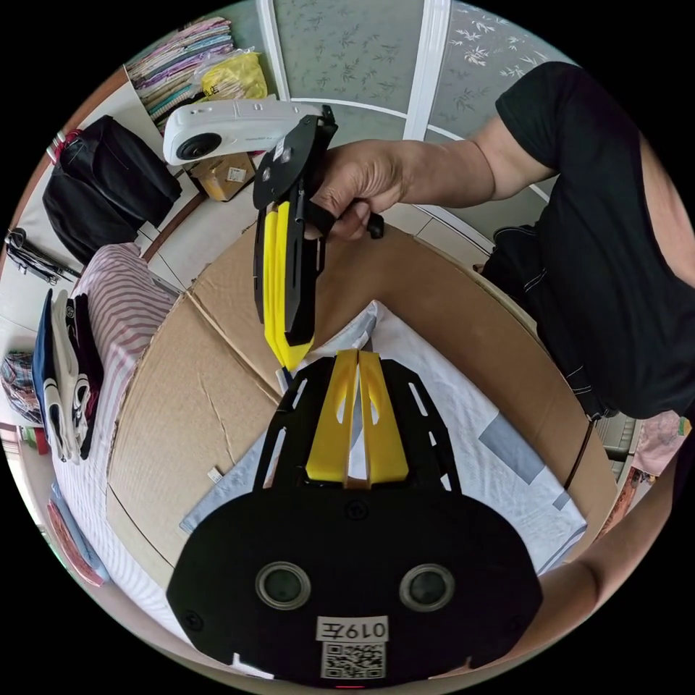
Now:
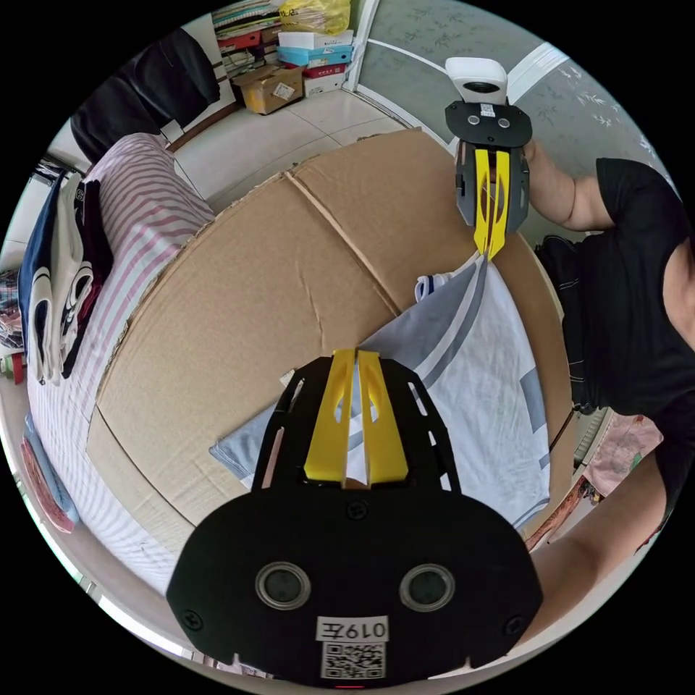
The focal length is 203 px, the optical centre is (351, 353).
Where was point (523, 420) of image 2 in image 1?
[502, 479]
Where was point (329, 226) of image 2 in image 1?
[216, 334]
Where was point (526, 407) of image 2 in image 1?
[503, 462]
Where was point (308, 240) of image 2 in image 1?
[203, 352]
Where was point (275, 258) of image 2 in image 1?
[185, 373]
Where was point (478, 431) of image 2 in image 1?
hidden
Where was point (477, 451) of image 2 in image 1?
hidden
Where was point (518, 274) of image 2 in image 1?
[444, 304]
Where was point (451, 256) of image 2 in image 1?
[335, 323]
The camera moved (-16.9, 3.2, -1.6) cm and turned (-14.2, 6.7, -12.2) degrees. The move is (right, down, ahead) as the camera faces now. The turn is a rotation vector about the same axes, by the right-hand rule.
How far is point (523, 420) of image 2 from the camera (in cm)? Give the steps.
Match in image 1: (502, 479)
Lens distortion: too large to triangulate
Estimated depth ≈ 28.4 cm
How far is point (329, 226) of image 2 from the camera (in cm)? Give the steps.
Match in image 1: (216, 334)
Lens distortion: too large to triangulate
Estimated depth ≈ 21.9 cm
